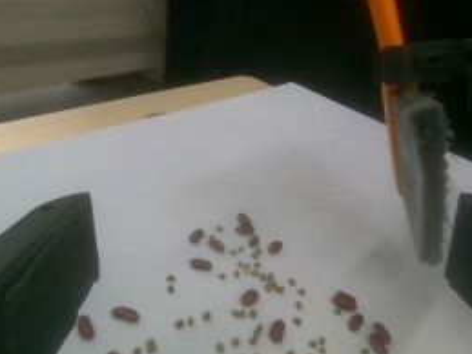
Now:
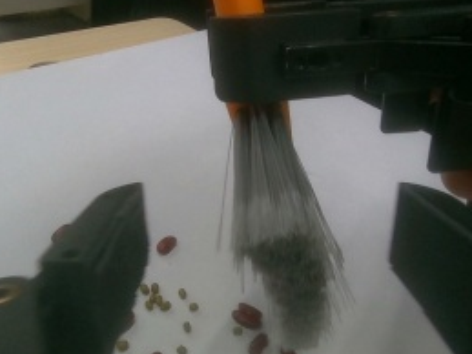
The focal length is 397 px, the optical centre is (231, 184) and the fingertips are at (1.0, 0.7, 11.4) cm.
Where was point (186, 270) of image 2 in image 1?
[293, 265]
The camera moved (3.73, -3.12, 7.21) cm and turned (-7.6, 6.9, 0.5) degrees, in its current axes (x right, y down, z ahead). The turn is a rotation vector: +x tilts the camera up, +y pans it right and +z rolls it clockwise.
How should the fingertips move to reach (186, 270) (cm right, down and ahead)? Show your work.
Match in image 1: (293, 265)
Lens distortion: small
Corrected for the turn = (293, 265) rotated by (7.6, -6.9, -0.5) degrees = (244, 210)
Shift in y = 210 - 270 = -60 px
Pixels from centre = 210 - 184 = 26 px
Depth = (focal length * move down - pixels from centre * move ahead) / shift = (397 * (-3.12) - 26 * 7.21) / (-60) = (-1238.64 - 187.46) / (-60) = -1426.1 / (-60) = 23.8 cm
Right of the camera = (x - centre x) * depth / focal length = (186 - 231) * 23.8 / 397 = -2.7 cm
Down from the camera = (y - centre y) * depth / focal length = (270 - 184) * 23.8 / 397 = 5.2 cm
Offset = (right, down, depth) - fingertips = (-2.7, 5.2, 23.8) - (1.0, 0.7, 11.4) = (-3.7, 4.5, 12.4) cm
Between the fingers? no
